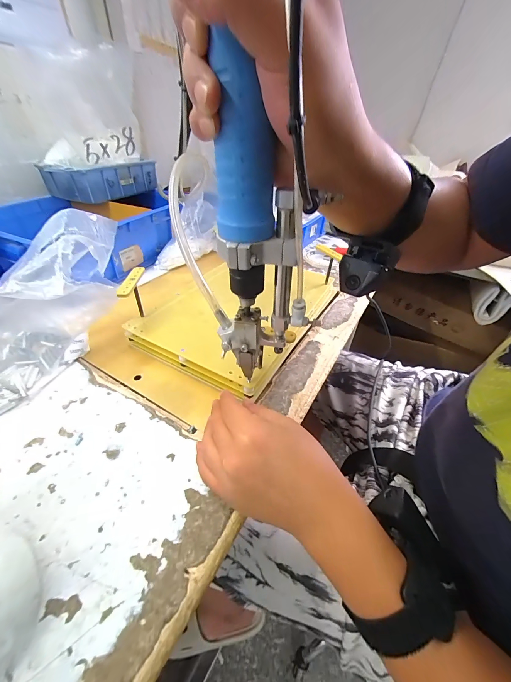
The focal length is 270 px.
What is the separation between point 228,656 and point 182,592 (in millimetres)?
775

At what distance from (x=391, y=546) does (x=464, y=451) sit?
134mm

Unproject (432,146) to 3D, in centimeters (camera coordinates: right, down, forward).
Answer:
(72.2, -79.2, 111.4)

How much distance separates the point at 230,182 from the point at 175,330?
22.5cm

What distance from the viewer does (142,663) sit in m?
0.159

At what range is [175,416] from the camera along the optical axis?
292 mm

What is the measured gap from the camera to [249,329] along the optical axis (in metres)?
0.234

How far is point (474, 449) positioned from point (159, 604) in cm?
28.8

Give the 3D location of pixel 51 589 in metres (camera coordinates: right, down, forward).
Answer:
(-0.136, 0.166, 0.182)

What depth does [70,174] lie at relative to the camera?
1.606 ft

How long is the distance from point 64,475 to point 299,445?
206 millimetres

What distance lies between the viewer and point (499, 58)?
1030 mm

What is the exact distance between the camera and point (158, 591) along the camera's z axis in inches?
7.23

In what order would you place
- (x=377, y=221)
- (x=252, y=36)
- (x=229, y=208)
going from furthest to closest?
(x=377, y=221) > (x=229, y=208) > (x=252, y=36)

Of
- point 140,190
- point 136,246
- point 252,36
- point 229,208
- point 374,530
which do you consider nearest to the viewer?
point 252,36

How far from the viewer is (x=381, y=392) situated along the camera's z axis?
47.2cm

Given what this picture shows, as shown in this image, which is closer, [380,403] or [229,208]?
[229,208]

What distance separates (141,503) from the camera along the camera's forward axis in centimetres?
22.4

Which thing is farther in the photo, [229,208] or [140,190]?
[140,190]

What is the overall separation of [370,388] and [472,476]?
25.1 cm

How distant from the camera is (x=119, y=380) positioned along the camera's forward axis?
0.328 meters

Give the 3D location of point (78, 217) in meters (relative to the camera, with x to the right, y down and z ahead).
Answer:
(-0.198, -0.139, 0.306)

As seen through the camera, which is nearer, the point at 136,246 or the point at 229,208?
the point at 229,208
